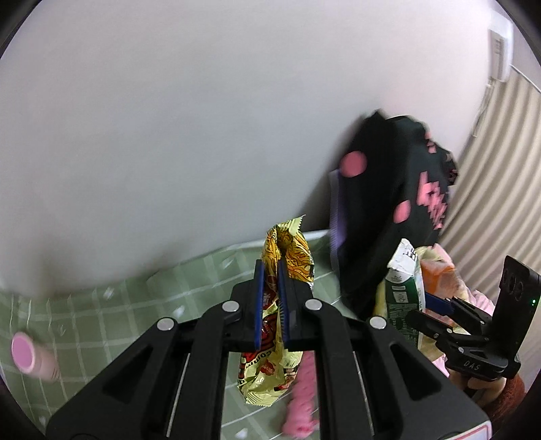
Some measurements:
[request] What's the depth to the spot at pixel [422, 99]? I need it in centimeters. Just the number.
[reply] 30.7
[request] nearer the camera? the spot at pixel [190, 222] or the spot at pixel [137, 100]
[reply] spot at pixel [137, 100]
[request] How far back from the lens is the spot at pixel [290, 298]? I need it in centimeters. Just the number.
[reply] 8.6
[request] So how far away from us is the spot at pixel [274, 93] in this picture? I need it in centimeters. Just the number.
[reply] 18.1
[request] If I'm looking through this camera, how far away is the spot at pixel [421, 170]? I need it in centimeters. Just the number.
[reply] 30.5
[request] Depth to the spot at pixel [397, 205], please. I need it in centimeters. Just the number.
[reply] 26.6
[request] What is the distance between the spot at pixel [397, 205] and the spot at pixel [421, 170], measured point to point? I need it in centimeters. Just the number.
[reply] 12.4
